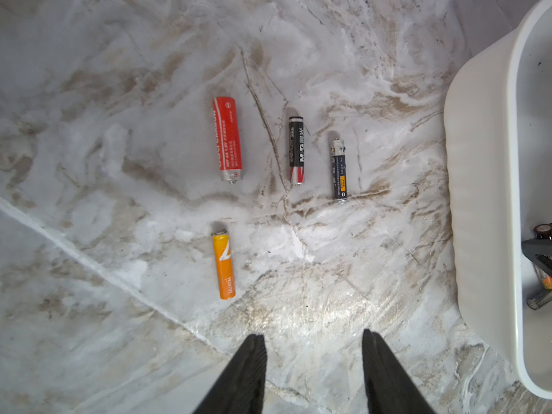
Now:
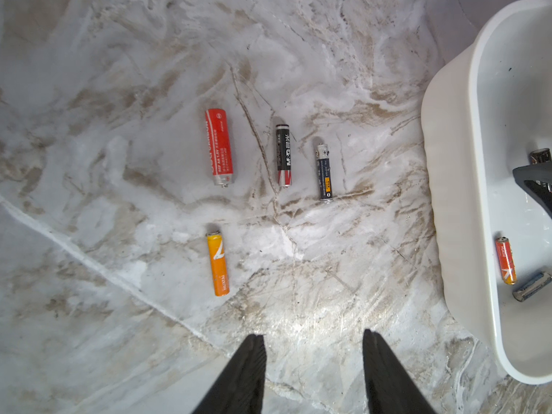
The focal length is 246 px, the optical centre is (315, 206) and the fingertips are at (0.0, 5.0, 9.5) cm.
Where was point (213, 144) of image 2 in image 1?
[221, 136]
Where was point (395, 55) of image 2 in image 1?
[419, 44]
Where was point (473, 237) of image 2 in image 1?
[499, 242]
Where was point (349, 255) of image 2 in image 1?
[361, 258]
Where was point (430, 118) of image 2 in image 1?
[454, 115]
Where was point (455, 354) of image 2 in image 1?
[464, 360]
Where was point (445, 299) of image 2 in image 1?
[458, 305]
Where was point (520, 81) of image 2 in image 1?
[548, 76]
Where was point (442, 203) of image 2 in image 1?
[462, 207]
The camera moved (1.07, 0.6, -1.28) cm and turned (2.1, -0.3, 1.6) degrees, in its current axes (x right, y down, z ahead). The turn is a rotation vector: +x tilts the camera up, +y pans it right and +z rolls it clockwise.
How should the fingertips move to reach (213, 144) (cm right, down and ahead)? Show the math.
In image 1: (221, 136)
Lens distortion: small
Without the rotation = (221, 136) rotated by (-2.1, 0.3, -1.6) degrees = (222, 148)
Parallax in x = 222 - 213 = 9 px, too small to triangulate
Depth by eye ≈ 16.6 cm
Right of the camera ≈ -6.9 cm
Down from the camera ≈ -3.9 cm
Offset = (right, down, depth) - fingertips = (-6.9, -3.9, 16.6) - (0.0, 5.0, 9.5) = (-6.9, -8.9, 7.1) cm
Between the fingers? no
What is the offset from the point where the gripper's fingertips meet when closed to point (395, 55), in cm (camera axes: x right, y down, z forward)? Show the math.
In image 1: (419, 44)
Lens distortion: small
Without the rotation = (419, 44) rotated by (-2.1, 0.3, -1.6) degrees = (414, 54)
Parallax in x = 414 - 395 = 19 px
Pixels from centre = 414 - 315 = 99 px
Depth = (focal length · move right - pixels from centre · move ahead) / parallax = (246 · 1.07 - 99 · (-1.28)) / 19 = (263.22 - (-126.72)) / 19 = 389.94 / 19 = 20.5 cm
Right of the camera ≈ 6.7 cm
Down from the camera ≈ -11.8 cm
Offset = (right, down, depth) - fingertips = (6.7, -11.8, 20.5) - (0.0, 5.0, 9.5) = (6.7, -16.8, 11.0) cm
Between the fingers? no
